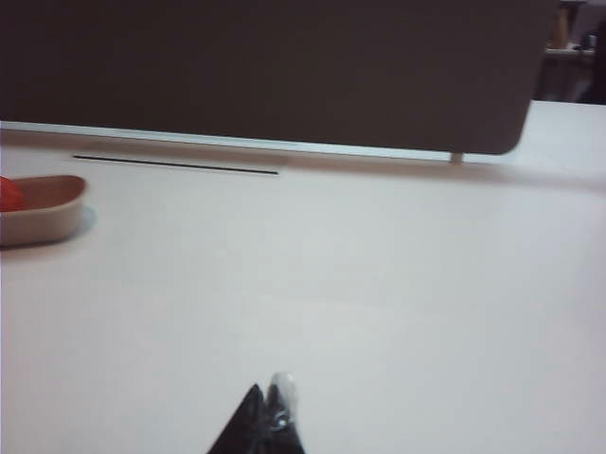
**Question:** distance from the orange at (x=8, y=194) to the lunchbox at (x=43, y=211)? Tell me briefly.
**Answer:** ~0.058 m

**Question:** If I'm looking through this camera, how far away is pixel (x=296, y=395)? Tell me briefly.
**Answer:** 0.318 m or so.

**Question:** Is the gap between the camera and the lunchbox at (x=43, y=211) smaller than 1 m? Return a boolean.
**Answer:** True

**Question:** how far apart pixel (x=184, y=89) and pixel (x=218, y=271)
Tell me briefly.
**Answer:** I'd say 0.481 m.

**Question:** How far back from the lens is the orange at (x=8, y=194)? Tell me briefly.
**Answer:** 0.487 m, roughly.

**Question:** Give the 3D distance separating pixel (x=296, y=395) and pixel (x=579, y=363). Tell me briefly.
**Answer:** It comes to 0.238 m.

